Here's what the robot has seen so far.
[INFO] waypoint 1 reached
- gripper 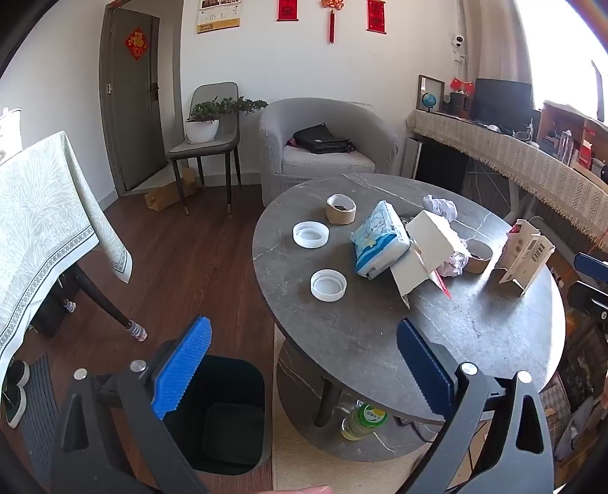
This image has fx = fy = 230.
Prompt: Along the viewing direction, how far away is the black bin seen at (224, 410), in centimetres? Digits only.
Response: 50

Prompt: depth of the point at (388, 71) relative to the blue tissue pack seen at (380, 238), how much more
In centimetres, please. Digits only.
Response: 103

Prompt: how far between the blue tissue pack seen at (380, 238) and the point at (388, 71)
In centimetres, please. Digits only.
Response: 174

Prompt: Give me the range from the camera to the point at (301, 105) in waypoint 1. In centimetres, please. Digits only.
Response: 131

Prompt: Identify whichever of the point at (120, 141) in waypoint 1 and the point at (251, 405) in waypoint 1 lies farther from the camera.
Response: point at (120, 141) in waypoint 1

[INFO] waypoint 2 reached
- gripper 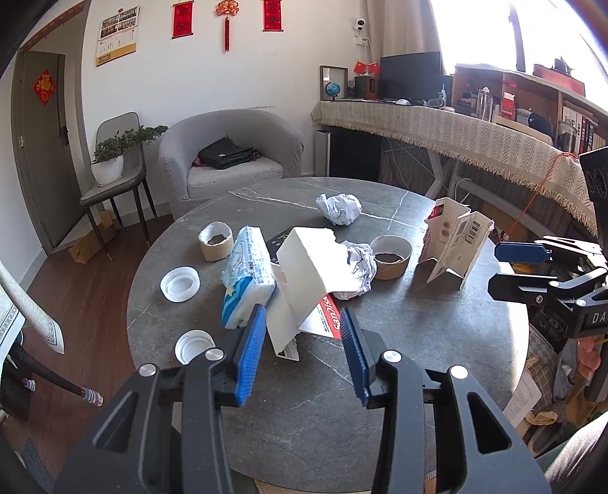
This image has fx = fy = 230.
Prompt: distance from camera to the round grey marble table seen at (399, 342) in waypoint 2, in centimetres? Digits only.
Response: 16

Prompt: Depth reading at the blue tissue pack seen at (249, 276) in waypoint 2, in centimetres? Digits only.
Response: 15

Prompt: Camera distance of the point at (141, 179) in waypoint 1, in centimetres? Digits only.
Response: 198

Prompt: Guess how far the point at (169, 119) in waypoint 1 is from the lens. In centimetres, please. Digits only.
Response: 211

